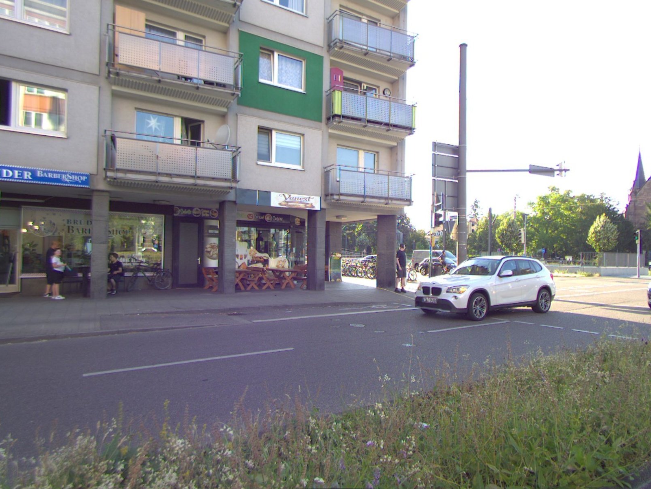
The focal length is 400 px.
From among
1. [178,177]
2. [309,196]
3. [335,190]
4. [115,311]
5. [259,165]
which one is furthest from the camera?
[335,190]

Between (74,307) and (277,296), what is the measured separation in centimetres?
535

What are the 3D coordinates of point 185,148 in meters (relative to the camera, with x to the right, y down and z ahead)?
(-4.37, -2.87, 12.69)

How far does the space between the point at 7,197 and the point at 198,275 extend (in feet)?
20.8

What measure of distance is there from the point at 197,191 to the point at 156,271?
376 centimetres

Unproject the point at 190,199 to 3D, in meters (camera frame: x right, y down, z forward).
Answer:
(-4.88, -1.56, 14.74)

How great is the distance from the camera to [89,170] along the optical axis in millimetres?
11778

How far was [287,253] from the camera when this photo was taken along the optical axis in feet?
61.2

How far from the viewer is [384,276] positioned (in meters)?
17.5

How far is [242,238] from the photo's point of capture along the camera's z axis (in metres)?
17.9

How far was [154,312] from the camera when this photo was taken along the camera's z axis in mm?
9805

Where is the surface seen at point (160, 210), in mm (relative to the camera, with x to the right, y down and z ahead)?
(-6207, -1221, 15387)

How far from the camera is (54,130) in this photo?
37.7 ft

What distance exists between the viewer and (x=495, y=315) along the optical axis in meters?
9.76

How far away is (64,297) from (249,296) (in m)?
5.08

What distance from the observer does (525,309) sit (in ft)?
35.3

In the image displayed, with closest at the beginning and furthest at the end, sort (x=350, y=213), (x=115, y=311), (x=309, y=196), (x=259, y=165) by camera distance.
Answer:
1. (x=115, y=311)
2. (x=259, y=165)
3. (x=309, y=196)
4. (x=350, y=213)

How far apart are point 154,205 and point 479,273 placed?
38.7 ft

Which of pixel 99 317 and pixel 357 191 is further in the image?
pixel 357 191

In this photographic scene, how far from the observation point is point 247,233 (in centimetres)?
1769

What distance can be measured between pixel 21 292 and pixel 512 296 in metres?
14.4

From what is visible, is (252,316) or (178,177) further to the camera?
(178,177)
